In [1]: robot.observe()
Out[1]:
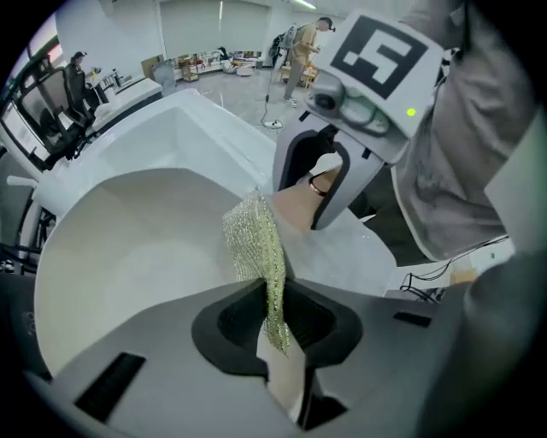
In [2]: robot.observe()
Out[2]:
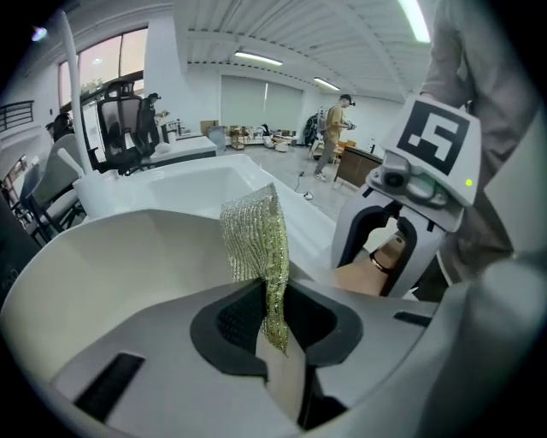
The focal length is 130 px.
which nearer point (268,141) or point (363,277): Point (363,277)
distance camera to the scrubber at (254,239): 0.105 metres
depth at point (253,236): 0.106 metres
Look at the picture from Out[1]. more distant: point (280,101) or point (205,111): Point (280,101)
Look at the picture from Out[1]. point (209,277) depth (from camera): 0.148 metres
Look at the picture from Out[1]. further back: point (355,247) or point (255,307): Point (355,247)
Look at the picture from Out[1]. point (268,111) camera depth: 1.722 metres
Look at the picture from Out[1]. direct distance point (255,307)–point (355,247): 0.154 metres
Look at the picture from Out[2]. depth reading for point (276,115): 3.897 metres
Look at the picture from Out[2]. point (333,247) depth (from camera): 0.141 metres
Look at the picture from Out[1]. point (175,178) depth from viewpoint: 0.130 metres
